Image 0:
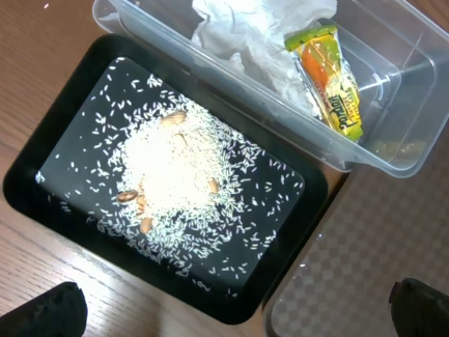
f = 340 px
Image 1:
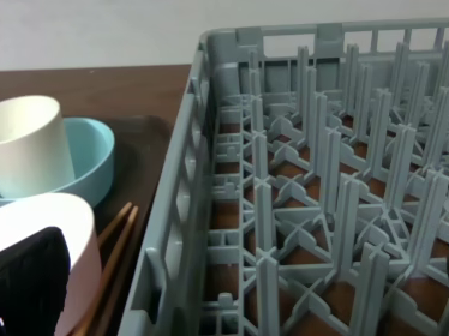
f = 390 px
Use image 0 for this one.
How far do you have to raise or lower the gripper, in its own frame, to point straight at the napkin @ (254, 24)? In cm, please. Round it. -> In the wrist view, the vertical jog that puts the tool tip in line with the napkin @ (254, 24) is 6 centimeters up.
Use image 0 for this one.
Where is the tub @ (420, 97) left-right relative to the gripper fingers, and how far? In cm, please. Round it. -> The lateral shift required before the jaws line up with the tub @ (420, 97) is 19 centimeters to the right.
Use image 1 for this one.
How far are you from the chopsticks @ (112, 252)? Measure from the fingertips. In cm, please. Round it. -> The distance separating the chopsticks @ (112, 252) from the fingertips is 24 centimeters.
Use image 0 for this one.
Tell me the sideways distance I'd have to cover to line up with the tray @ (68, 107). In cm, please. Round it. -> I need to move sideways to line up with the tray @ (68, 107), and the move is 17 centimeters to the left.
